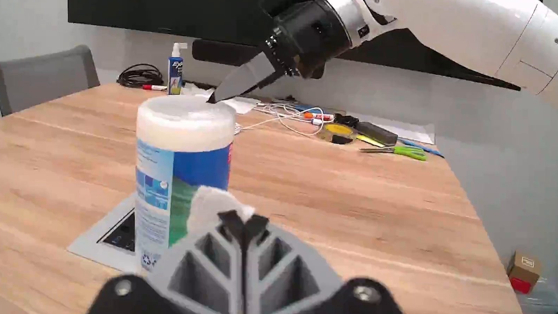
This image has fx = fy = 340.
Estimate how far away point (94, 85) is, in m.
1.261
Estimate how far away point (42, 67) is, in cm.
102.4
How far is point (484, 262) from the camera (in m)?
0.496
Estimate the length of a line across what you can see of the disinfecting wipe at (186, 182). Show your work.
Real size ≈ 9.8 cm
Endpoints: (136, 182), (227, 183)
Size in pixels = √((227 − 136)² + (183 − 182)²) = 91 px
